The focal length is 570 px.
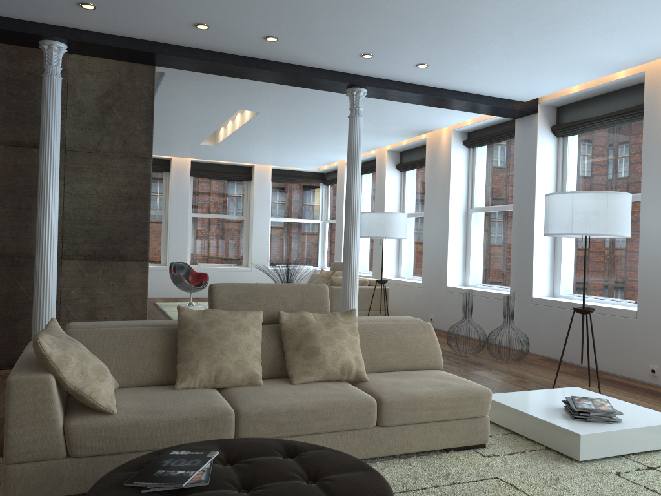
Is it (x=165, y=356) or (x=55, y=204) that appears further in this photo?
(x=55, y=204)

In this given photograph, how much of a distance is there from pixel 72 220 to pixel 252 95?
106 inches

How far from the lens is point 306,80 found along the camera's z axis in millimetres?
5866

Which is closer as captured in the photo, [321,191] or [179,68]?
[179,68]

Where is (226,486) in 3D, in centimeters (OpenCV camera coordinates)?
(-36, 82, 197)

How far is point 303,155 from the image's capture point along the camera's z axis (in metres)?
11.4

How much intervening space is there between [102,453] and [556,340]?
532 centimetres

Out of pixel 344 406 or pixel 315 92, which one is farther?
pixel 315 92

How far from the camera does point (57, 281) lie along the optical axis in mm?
5276

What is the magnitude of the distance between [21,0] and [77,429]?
3.48 m

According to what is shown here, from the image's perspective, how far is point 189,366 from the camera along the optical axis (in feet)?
10.3

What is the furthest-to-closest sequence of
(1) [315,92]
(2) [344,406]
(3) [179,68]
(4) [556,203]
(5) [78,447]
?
(1) [315,92], (3) [179,68], (4) [556,203], (2) [344,406], (5) [78,447]

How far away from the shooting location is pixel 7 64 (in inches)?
201

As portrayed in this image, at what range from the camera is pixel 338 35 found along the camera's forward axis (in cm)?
489

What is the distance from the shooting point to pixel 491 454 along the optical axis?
10.9 ft

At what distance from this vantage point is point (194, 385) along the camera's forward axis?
123 inches

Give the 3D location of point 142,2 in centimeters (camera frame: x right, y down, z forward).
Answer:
(-142, -186, 434)

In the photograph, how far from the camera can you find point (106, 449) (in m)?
2.58

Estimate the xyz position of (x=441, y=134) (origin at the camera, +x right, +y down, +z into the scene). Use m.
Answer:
(1.71, -1.74, 8.77)

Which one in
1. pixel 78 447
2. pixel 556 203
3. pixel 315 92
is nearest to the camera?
pixel 78 447

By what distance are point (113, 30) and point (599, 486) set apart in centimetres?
491

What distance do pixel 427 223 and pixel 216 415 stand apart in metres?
6.73

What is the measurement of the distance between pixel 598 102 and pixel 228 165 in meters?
8.44
